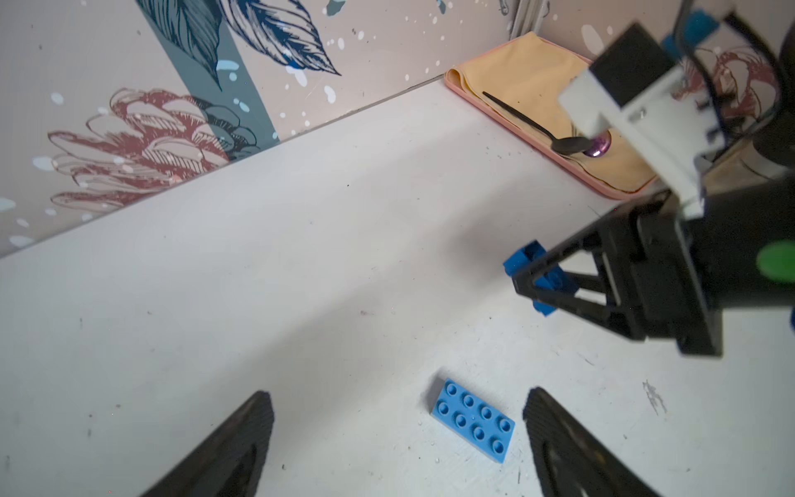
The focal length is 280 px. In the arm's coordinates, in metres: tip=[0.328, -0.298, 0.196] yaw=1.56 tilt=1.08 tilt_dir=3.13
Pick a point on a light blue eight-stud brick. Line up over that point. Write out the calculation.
Light blue eight-stud brick: pixel (473, 419)
Going straight down, the gripper lands at: (398, 432)
Offset right in the image ≈ 0.062 m
Offset up in the image ≈ 0.007 m
Image right, in the arm's axes = (cos(yaw), sin(yaw)) = (cos(1.56), sin(1.56)) = (0.011, 1.000)
Image up, in the arm's axes = (-sin(yaw), cos(yaw)) = (-1.000, 0.011)
Move = offset right · image right + offset up · image up = 0.062 · (0.011, 1.000) + 0.007 · (-1.000, 0.011) = (-0.006, 0.062) m
Goal = tip + move = (0.328, -0.298) + (-0.006, 0.062) = (0.322, -0.236) m
Distance to move = √((-0.006)² + 0.062²) = 0.062 m
Already lined up (within 0.02 m)? 0.062 ≥ 0.02, so no
